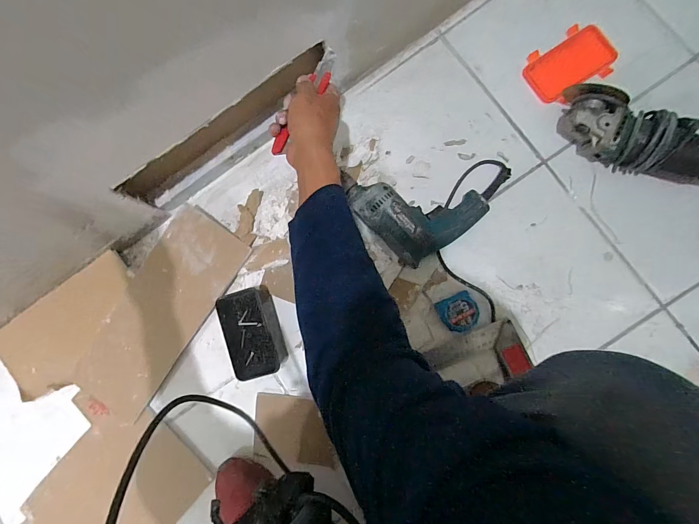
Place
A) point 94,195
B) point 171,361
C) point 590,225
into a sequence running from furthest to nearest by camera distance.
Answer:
1. point 171,361
2. point 590,225
3. point 94,195

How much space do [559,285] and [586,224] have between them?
0.359 ft

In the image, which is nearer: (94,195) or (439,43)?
(94,195)

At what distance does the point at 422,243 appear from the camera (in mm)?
515

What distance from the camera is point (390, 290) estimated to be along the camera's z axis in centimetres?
55.8

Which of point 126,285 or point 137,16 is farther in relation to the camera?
point 126,285

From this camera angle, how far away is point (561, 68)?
57.4 centimetres

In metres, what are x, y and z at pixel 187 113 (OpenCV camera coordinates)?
(-0.227, -0.207, 0.451)

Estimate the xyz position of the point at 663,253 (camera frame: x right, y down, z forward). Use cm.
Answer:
(54.2, -1.5, 55.9)

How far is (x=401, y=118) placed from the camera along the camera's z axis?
59.4 cm

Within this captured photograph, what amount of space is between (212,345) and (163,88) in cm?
42.2

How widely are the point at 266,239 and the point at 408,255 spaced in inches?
10.32

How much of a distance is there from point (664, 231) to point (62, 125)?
2.944ft

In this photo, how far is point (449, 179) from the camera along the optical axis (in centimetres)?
57.3

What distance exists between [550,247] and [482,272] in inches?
4.66

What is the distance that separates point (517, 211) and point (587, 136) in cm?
15.2

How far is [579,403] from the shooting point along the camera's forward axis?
8.07 inches

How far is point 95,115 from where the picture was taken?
0.38m

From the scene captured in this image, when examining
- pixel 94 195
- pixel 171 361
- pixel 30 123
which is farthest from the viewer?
pixel 171 361

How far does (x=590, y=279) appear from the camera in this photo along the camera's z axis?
21.14 inches

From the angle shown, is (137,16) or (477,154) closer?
(137,16)

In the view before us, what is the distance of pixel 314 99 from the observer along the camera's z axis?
0.39 metres

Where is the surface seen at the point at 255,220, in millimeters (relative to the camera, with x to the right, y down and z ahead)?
(-176, -78, 603)
